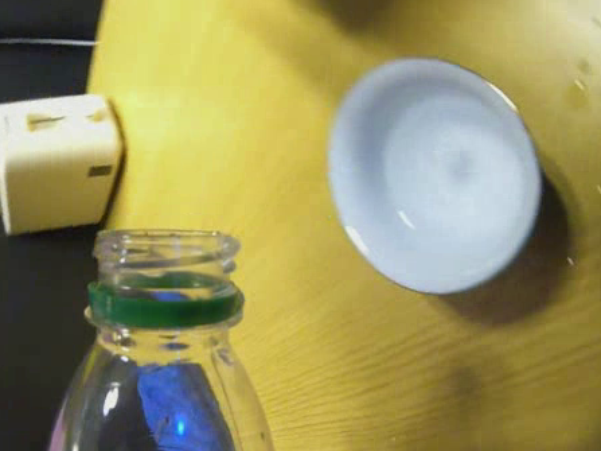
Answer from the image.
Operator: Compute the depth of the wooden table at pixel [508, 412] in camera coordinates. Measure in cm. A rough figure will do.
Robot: Somewhere near 14 centimetres.
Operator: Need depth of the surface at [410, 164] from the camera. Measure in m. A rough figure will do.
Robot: It's 0.13 metres away.
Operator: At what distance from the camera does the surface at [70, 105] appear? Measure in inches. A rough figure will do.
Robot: Depth: 19 inches.
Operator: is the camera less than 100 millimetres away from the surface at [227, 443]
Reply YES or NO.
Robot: YES
